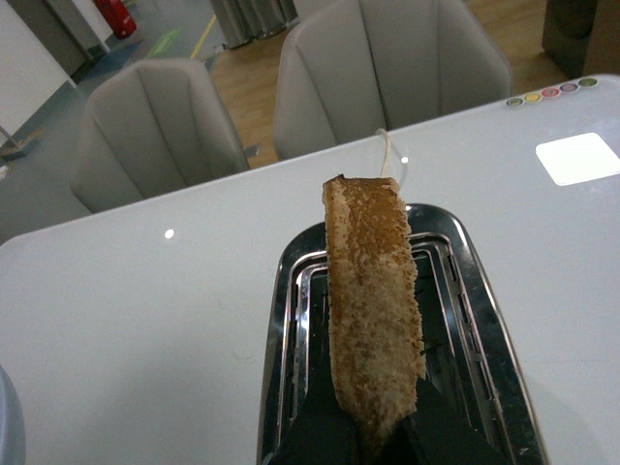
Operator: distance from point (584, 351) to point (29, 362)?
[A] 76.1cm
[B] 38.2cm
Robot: A
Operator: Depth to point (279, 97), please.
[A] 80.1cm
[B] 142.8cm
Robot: A
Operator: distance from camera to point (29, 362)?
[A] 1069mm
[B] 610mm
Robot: B
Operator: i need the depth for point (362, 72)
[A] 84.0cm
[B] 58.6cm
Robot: A
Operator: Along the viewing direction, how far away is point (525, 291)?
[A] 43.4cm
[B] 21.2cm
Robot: A
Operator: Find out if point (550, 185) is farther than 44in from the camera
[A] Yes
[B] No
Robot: B
